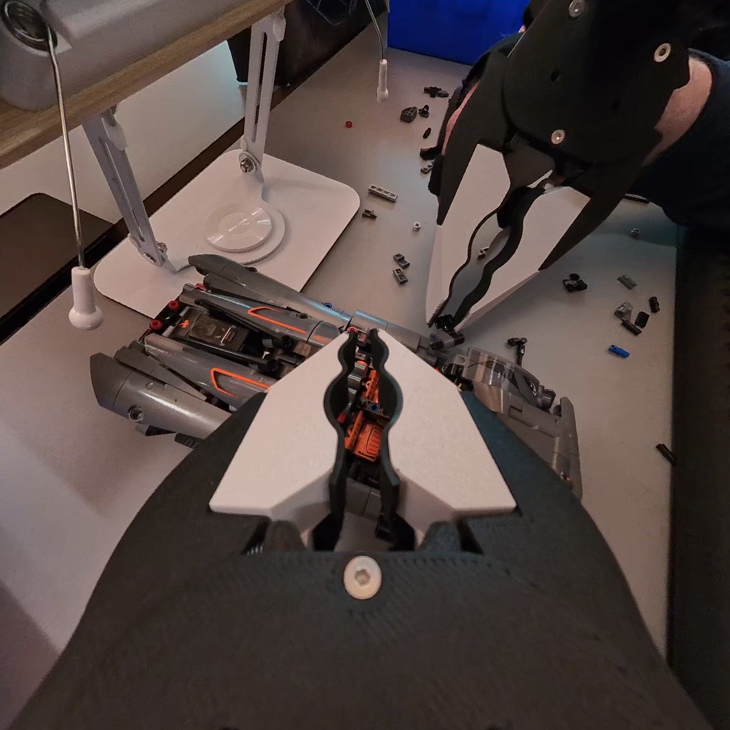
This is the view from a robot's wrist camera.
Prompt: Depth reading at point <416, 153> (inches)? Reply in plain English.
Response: The distance from the camera to point <416, 153> is 14.6 inches.

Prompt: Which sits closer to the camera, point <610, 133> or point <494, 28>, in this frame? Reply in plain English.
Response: Between point <610, 133> and point <494, 28>, the one more in the foreground is point <610, 133>.

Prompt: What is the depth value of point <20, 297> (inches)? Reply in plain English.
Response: Along the camera's viewing axis, point <20, 297> is 10.0 inches out.

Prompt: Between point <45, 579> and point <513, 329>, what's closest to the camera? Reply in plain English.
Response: Looking at point <45, 579> and point <513, 329>, the camera sits closer to point <45, 579>.

